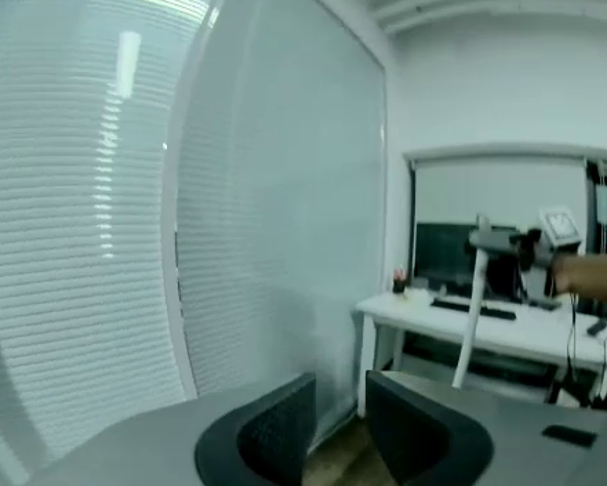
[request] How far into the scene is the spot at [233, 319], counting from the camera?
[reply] The spot at [233, 319] sits about 62.2 cm away.
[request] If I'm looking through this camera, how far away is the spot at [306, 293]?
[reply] 83.3 cm or so.
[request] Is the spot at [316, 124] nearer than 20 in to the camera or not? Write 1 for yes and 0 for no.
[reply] 0
